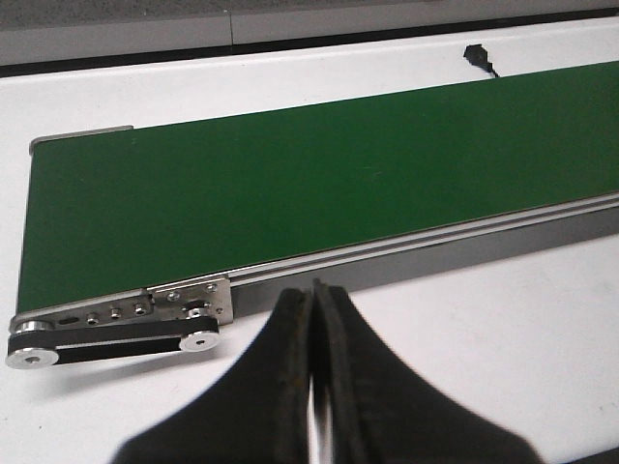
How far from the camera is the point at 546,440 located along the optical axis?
34.0cm

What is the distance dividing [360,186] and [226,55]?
0.989 feet

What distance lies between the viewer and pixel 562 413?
13.87 inches

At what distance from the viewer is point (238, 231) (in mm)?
339

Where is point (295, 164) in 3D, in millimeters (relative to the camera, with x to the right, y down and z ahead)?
(-12, -38, 381)

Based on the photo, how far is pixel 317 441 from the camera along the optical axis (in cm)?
29.5

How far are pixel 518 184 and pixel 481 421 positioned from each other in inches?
14.03

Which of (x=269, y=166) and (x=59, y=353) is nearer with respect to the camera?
(x=59, y=353)

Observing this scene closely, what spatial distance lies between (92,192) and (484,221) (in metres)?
0.292

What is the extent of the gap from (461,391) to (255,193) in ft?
0.700

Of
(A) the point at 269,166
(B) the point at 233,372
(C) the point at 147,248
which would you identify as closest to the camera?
(B) the point at 233,372

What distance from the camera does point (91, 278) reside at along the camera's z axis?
1.015 ft

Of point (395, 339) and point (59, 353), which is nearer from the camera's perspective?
point (59, 353)

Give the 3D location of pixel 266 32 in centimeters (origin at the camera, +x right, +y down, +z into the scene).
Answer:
(-5.2, -21.5, 57.2)

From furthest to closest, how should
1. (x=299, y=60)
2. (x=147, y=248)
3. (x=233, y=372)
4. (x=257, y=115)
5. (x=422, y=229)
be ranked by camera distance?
(x=299, y=60) → (x=257, y=115) → (x=422, y=229) → (x=147, y=248) → (x=233, y=372)

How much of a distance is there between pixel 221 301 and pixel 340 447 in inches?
10.76

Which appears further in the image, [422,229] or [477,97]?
[477,97]

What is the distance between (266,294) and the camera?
377 millimetres

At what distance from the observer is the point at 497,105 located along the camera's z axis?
1.443 feet

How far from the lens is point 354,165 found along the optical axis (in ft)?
1.260

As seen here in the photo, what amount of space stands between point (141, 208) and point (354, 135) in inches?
7.13

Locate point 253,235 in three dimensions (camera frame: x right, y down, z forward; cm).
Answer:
(-4.0, 1.6, 33.8)

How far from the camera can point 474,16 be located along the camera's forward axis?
0.625 metres
